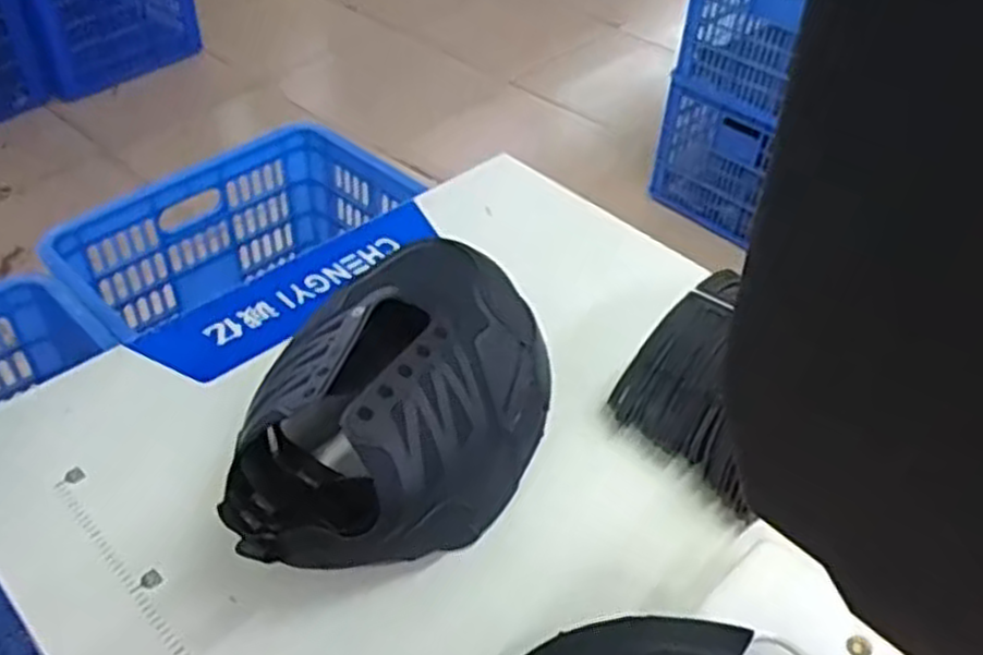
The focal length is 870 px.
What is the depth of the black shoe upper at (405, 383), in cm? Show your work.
Edge pixels: (245, 412), (549, 412)
Real size ≈ 18.0 cm
Size in the image = 549 - 245 = 304 px
Depth = focal length * real size / size in the image = 870 * 18.0 / 304 = 51.5 cm
